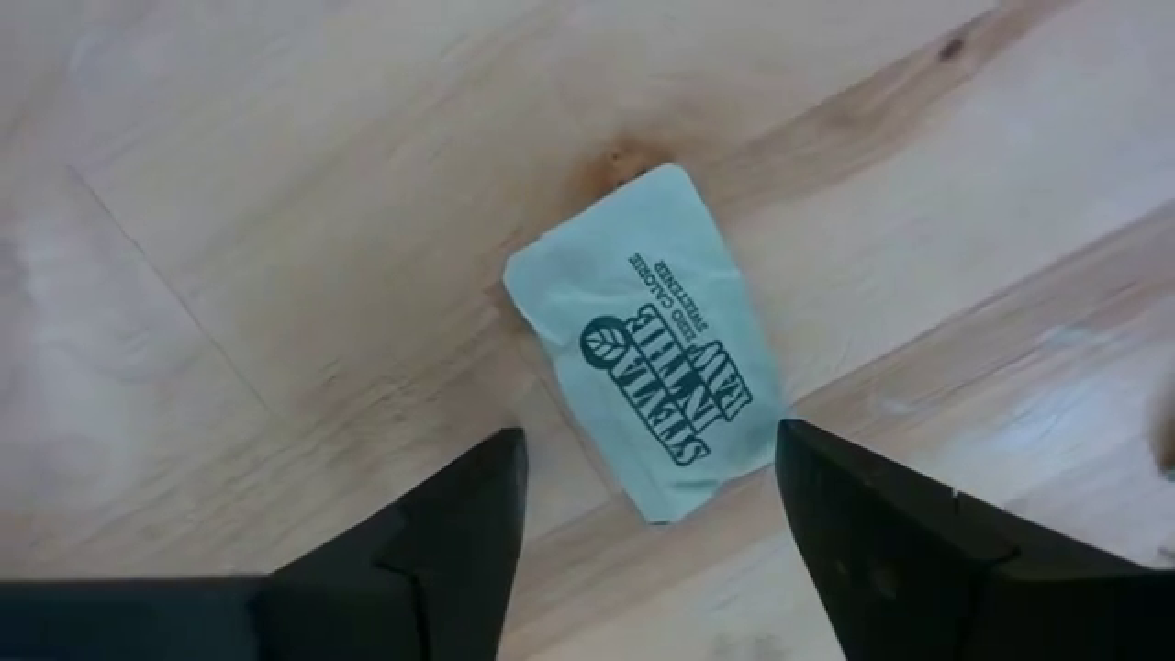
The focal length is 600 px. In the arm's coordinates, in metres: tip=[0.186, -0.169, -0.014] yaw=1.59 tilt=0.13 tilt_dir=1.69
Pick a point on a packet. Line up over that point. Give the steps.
Packet: pixel (647, 344)
Where the gripper would land: (647, 440)
Gap right in the picture ≈ -0.003 m
Gap up in the picture ≈ 0.022 m
Picture right, in the arm's axes = (cos(yaw), sin(yaw)) = (cos(1.59), sin(1.59)) = (-0.019, 1.000)
Picture up, in the arm's axes = (-sin(yaw), cos(yaw)) = (-1.000, -0.019)
Move = gap right × picture right + gap up × picture up = -0.003 × (-0.019, 1.000) + 0.022 × (-1.000, -0.019) = (-0.022, -0.003) m
New position = tip + move = (0.186, -0.169) + (-0.022, -0.003) = (0.164, -0.172) m
Distance to move = √((-0.022)² + (-0.003)²) = 0.022 m
Lined up before moving (within 0.02 m)? 0.022 ≥ 0.02, so no
